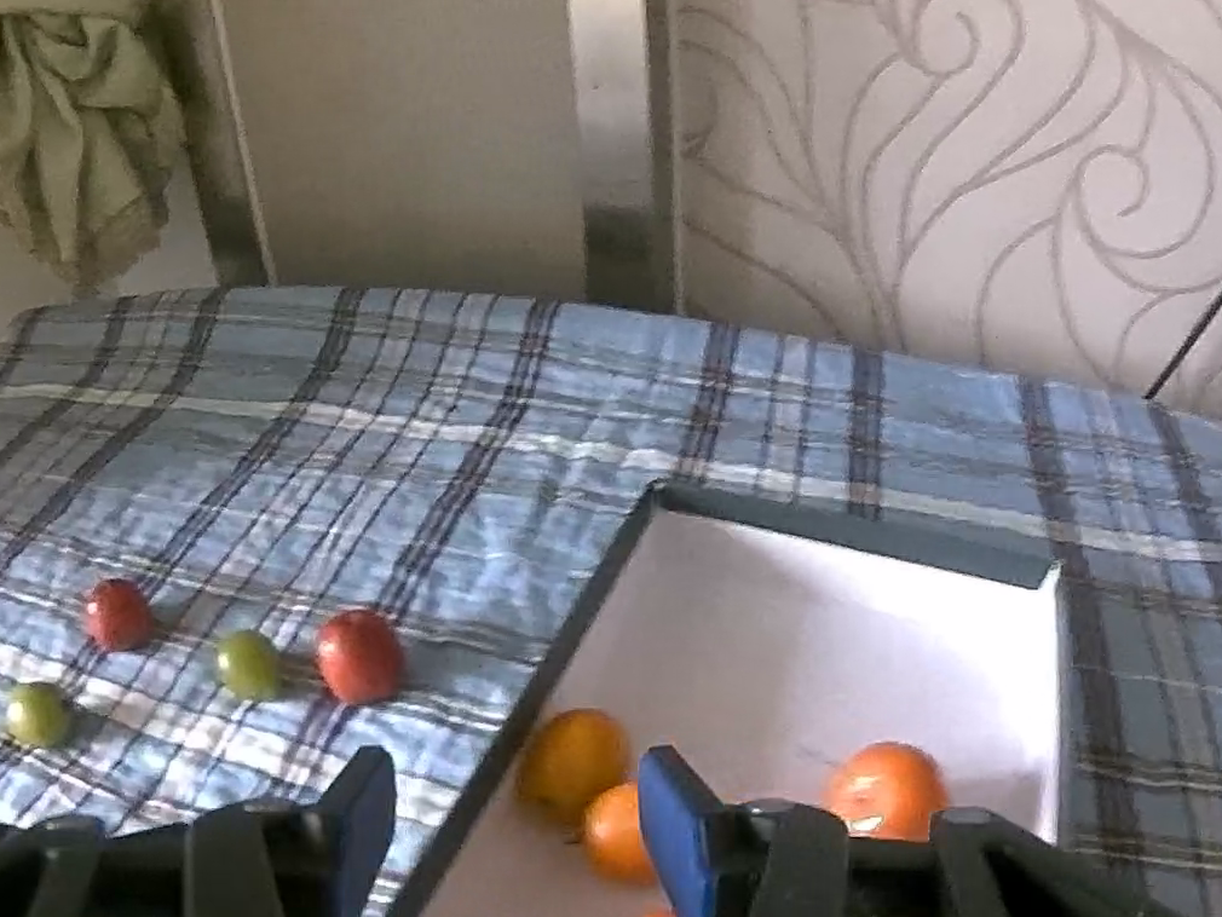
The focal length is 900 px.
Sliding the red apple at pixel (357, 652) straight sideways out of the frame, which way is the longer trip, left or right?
Right
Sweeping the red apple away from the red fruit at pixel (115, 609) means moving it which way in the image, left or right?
Right
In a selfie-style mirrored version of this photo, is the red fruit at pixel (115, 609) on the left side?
No
